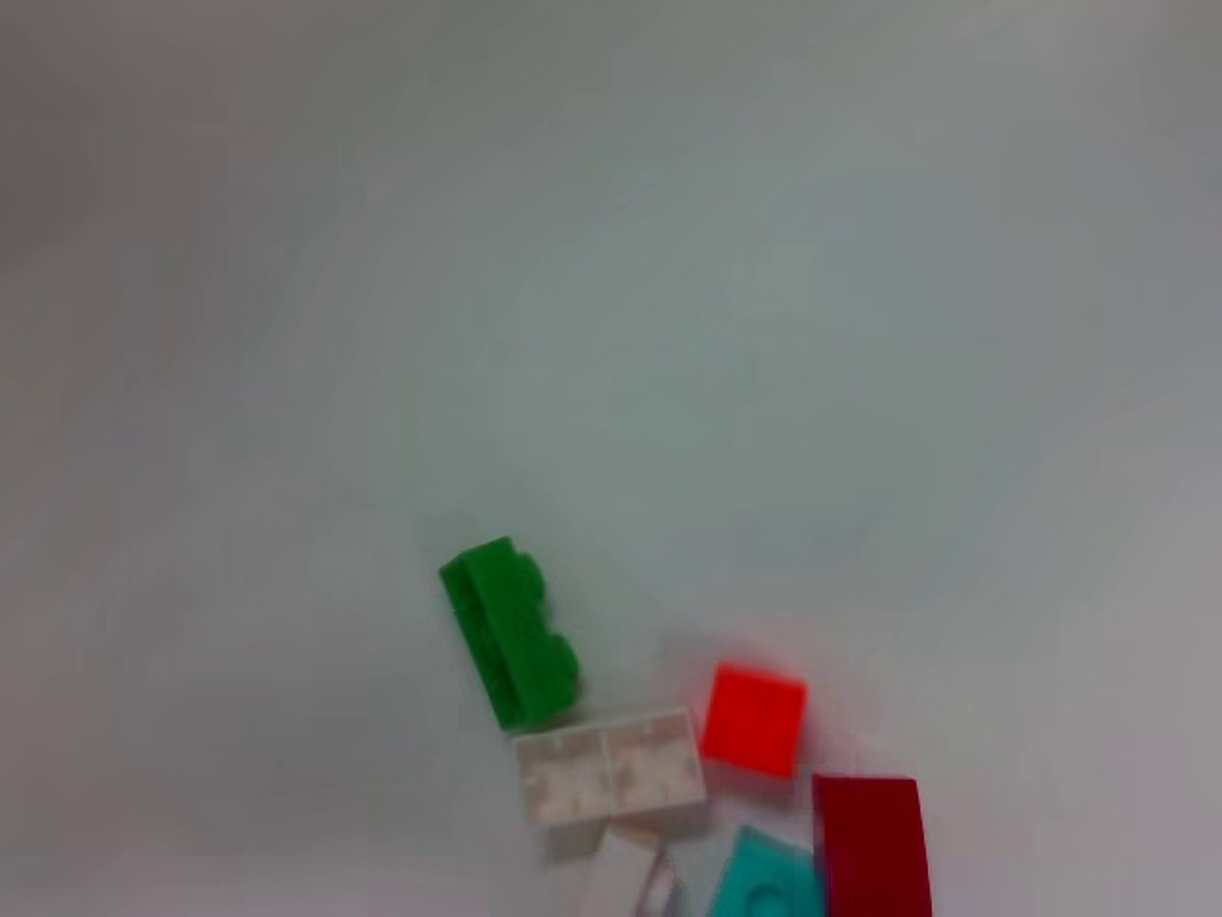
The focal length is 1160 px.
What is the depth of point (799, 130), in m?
0.205
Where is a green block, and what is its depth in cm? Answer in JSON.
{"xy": [510, 633], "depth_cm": 19.7}
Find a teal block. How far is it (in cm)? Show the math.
Position in the image: (768, 883)
Endpoints: (722, 871), (816, 871)
Apparent size = 816 − 722 = 94 px
Real size ≈ 1.5 cm
Distance = focal length × real size ÷ apparent size = 1160 × 1.5 ÷ 94 = 18.5 cm
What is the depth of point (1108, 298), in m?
0.197
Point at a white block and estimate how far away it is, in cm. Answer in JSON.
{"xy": [608, 768], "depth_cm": 19.9}
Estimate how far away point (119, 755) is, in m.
0.221
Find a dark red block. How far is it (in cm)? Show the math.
Position in the image: (875, 843)
Endpoints: (816, 845), (925, 845)
Apparent size = 925 − 816 = 109 px
Real size ≈ 1.7 cm
Distance = focal length × real size ÷ apparent size = 1160 × 1.7 ÷ 109 = 18.1 cm
